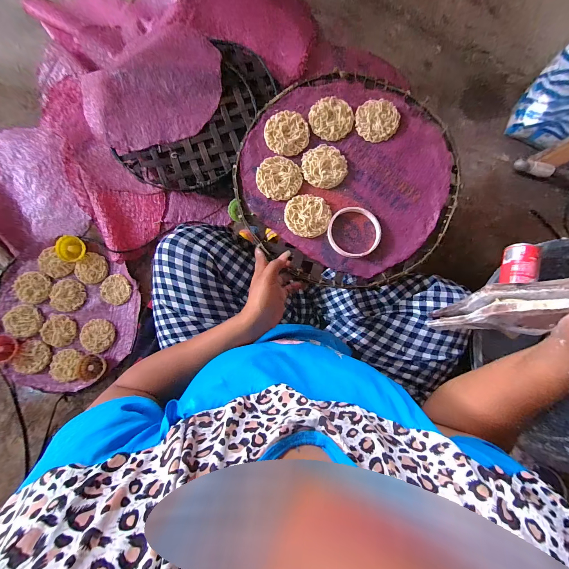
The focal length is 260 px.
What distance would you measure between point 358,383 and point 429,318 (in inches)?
8.81

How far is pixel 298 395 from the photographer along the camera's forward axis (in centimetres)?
25.1

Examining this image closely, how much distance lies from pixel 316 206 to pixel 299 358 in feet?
0.844

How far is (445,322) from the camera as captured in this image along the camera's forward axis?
1.271 feet

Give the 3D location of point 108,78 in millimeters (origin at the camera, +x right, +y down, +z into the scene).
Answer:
(-420, -494, 614)

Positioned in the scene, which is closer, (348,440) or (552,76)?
(348,440)

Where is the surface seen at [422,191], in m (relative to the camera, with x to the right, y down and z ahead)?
(0.243, -0.164, 0.453)

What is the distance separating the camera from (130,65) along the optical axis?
2.044 feet

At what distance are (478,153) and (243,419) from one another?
0.864m

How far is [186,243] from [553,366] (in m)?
0.493

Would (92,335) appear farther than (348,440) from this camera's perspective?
Yes

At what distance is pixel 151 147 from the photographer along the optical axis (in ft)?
2.024

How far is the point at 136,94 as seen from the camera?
0.611m

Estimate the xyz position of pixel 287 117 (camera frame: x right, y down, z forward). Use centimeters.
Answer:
(0.6, -29.2, 44.9)

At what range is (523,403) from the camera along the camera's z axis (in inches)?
10.71

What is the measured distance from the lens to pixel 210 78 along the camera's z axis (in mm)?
625

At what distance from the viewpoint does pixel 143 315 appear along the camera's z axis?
0.627 m

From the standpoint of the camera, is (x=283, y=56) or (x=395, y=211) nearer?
(x=395, y=211)

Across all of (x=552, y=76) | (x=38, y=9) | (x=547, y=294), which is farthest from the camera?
(x=38, y=9)

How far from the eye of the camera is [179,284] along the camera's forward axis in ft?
1.429

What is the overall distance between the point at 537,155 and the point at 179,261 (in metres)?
0.865

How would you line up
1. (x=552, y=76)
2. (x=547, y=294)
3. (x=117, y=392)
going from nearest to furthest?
(x=547, y=294) < (x=117, y=392) < (x=552, y=76)

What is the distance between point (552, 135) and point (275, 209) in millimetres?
725
